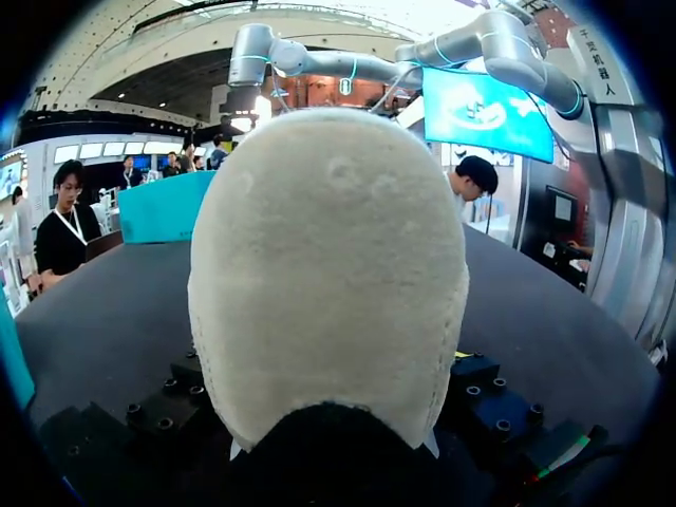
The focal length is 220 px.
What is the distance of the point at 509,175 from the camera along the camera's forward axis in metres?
2.133

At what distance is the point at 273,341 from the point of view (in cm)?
4.2

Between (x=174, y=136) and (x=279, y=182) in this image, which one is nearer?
(x=279, y=182)

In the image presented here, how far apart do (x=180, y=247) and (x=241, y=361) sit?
0.416 meters

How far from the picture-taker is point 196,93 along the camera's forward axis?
4137 millimetres

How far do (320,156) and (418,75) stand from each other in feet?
2.559

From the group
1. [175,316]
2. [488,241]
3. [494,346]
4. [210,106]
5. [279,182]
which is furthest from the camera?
[210,106]

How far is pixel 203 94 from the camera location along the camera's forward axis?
4257 mm

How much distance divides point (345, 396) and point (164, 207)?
49.9cm

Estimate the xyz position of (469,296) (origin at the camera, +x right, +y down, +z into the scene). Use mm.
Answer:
(144, 41, 210)

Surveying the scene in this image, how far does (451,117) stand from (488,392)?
1779 mm

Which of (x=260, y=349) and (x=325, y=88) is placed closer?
(x=260, y=349)

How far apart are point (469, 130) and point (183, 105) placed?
722.3cm

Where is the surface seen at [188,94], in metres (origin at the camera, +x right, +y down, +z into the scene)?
(-4.240, -4.715, 4.023)

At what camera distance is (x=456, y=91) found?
1.117 metres

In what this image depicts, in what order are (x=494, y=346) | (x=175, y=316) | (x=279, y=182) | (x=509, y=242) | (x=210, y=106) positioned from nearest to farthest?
(x=279, y=182), (x=494, y=346), (x=175, y=316), (x=509, y=242), (x=210, y=106)

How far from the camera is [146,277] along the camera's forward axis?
234 millimetres

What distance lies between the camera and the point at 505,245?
391 mm

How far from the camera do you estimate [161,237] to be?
15.00 inches

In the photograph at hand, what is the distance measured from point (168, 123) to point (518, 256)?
7639 millimetres

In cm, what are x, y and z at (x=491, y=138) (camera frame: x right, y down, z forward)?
(109.9, -84.7, 112.7)

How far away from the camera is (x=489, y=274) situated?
0.260 m
